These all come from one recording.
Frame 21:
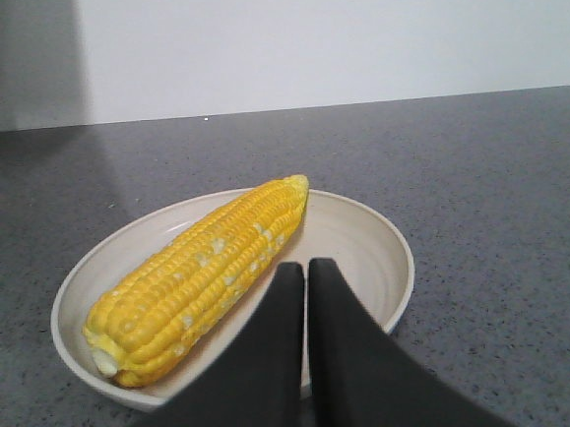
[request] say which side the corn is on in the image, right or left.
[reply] Left.
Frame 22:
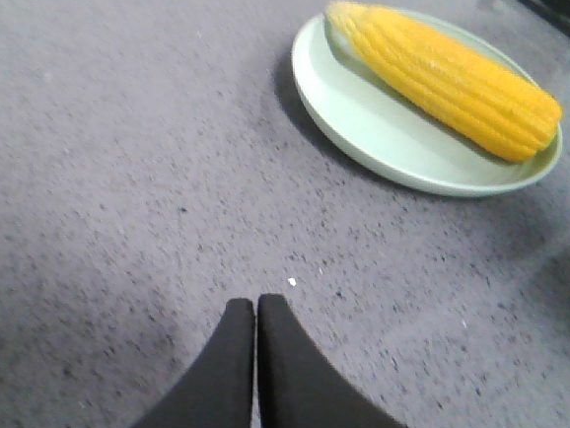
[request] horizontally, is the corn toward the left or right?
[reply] Right.
